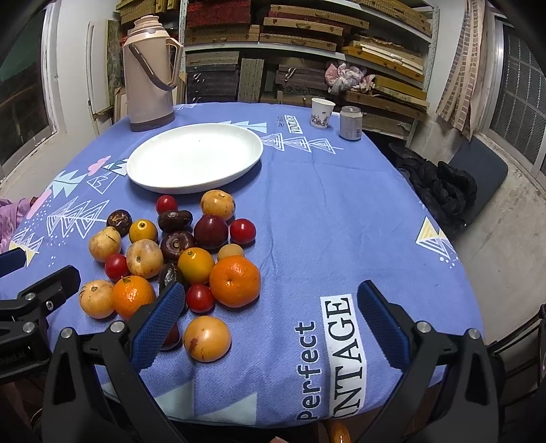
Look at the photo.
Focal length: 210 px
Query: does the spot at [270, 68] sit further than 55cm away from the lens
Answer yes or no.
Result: yes
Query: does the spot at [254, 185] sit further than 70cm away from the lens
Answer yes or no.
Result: no
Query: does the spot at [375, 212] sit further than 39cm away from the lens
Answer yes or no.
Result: no
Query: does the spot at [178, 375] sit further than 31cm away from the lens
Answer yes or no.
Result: no
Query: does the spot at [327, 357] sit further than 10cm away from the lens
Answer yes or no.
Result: yes
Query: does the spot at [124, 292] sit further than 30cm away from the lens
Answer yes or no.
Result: no
